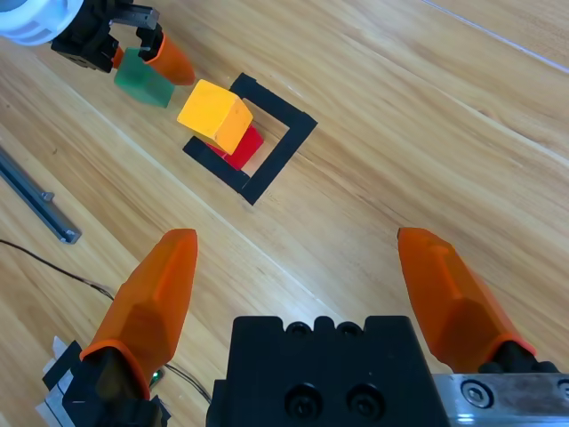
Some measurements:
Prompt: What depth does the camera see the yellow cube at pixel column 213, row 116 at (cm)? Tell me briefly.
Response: About 27.3 cm from the camera.

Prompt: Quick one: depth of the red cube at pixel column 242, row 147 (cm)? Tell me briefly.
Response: Approximately 32.2 cm.

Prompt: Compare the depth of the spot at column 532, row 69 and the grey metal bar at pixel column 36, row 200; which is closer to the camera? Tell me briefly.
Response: The nearer one is the spot at column 532, row 69.

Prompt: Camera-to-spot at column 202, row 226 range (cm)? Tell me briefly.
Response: Around 35.0 cm.

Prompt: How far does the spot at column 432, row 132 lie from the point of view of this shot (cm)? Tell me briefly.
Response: Estimated at 31.1 cm.

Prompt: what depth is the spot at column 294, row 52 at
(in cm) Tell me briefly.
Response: It's about 35.5 cm away.

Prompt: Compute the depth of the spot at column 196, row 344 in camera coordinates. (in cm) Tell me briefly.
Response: Somewhere near 33.3 cm.

